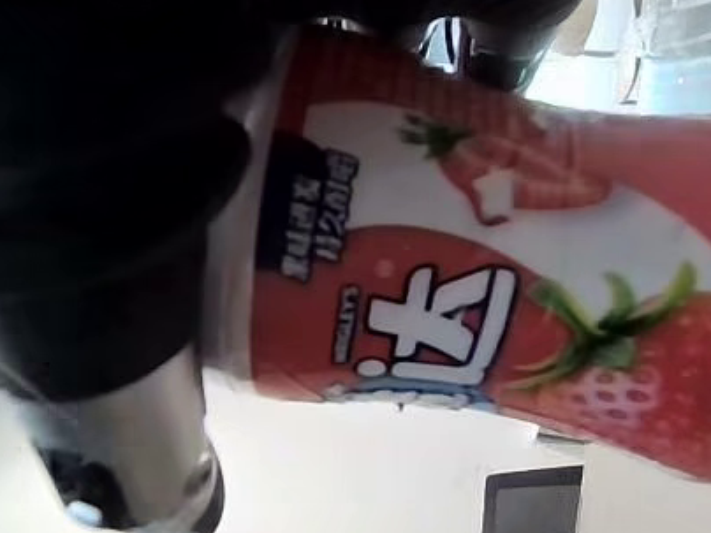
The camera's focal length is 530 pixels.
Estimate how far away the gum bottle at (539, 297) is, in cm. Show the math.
Physical size ≈ 4.9 cm
Edges: (517, 415), (575, 113)
Size in the image = √((575 − 517)² + (415 − 113)²) = 308 px
Depth = focal length × physical size ÷ size in the image = 530 × 4.9 ÷ 308 = 8.4 cm
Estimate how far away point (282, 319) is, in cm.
8.0
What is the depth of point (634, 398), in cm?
8.2
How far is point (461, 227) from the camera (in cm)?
7.7
